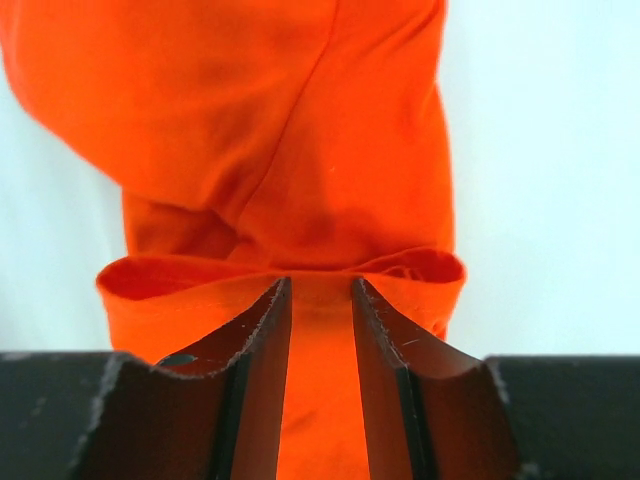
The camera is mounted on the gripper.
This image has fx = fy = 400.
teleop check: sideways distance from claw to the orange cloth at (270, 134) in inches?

Looks like 0.9 inches left.

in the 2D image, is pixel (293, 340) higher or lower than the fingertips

In the 2D image, pixel (293, 340) appears lower than the fingertips.

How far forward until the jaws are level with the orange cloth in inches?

2.2 inches along the approach axis.

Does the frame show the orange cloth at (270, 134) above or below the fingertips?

The orange cloth at (270, 134) appears above the fingertips in the frame.

